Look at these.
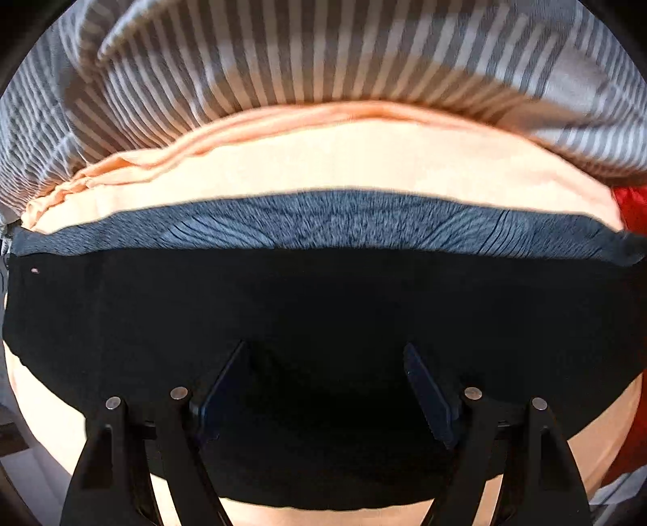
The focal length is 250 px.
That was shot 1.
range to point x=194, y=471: 42 millimetres.
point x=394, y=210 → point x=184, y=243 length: 154 millimetres.
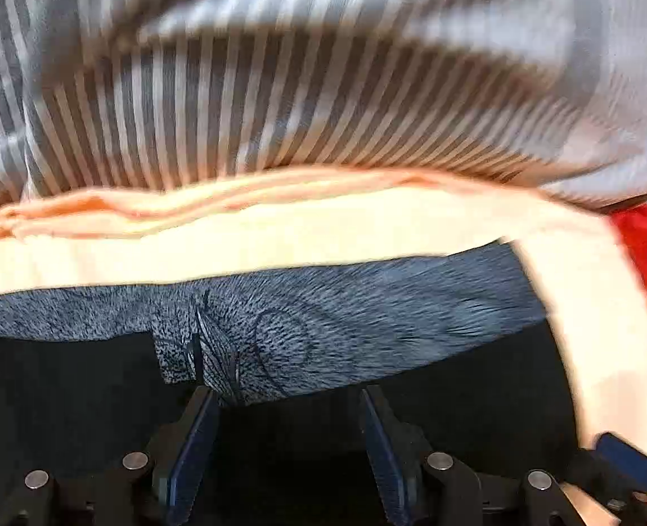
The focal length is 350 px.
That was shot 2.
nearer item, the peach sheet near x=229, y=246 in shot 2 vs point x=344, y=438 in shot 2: Point x=344, y=438 in shot 2.
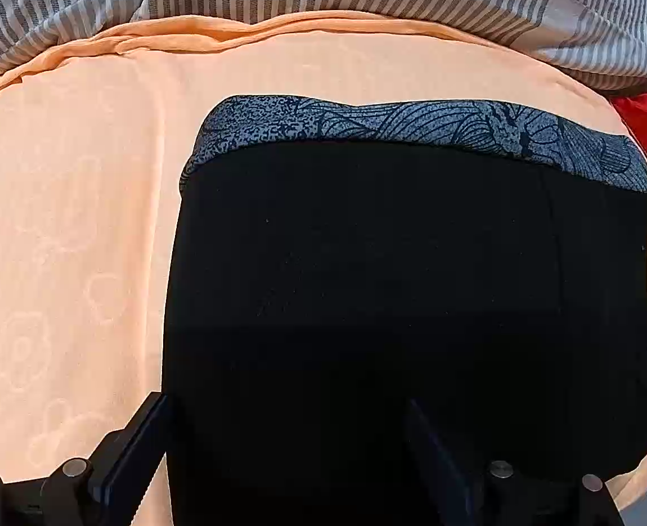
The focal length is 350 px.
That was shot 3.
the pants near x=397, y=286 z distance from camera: 113 millimetres.
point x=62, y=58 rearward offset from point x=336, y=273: 113 millimetres.
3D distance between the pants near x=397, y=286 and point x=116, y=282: 158 millimetres.
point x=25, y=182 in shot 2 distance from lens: 173 millimetres.
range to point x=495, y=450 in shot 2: 174 millimetres.
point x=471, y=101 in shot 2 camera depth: 214 millimetres.
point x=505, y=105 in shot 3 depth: 128 millimetres.
